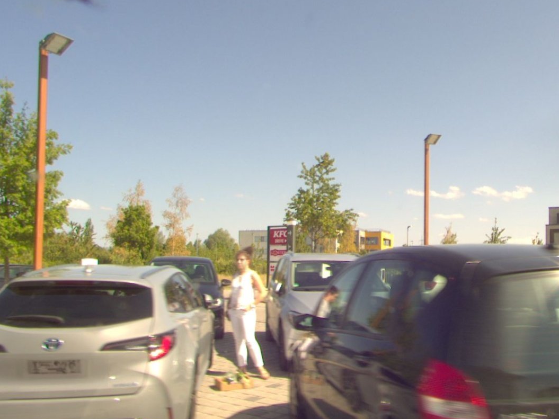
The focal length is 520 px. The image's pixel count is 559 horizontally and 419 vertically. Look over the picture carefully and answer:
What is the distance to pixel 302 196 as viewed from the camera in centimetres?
2340

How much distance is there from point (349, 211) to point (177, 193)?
33963 millimetres

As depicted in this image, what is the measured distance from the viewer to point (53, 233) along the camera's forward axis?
13.0m

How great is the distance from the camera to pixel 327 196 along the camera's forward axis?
22575 millimetres

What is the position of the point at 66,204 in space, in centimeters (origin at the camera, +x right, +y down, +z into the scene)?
(-488, -7, 1304)

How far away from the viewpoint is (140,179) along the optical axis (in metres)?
53.2

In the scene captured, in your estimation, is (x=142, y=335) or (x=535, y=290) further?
(x=142, y=335)

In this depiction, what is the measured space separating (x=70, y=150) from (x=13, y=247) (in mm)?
2624

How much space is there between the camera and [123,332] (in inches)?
157

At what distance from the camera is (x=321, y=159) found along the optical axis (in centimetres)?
2323

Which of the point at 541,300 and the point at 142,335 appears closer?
the point at 541,300

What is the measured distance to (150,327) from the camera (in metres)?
4.11

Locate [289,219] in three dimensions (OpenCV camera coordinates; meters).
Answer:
(0.48, 0.42, 22.94)

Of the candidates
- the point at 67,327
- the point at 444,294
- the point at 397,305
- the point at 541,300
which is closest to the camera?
the point at 541,300

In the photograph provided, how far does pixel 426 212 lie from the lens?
18.4 m

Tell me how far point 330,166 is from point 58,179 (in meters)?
12.4

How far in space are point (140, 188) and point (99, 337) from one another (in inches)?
1992

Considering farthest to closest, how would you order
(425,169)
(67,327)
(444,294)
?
(425,169), (67,327), (444,294)

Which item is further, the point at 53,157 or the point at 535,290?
the point at 53,157

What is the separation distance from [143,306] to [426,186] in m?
15.7

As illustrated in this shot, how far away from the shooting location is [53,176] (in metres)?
13.2

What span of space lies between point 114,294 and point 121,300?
82 millimetres

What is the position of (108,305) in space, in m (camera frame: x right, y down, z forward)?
(-1.27, 0.71, 4.15)
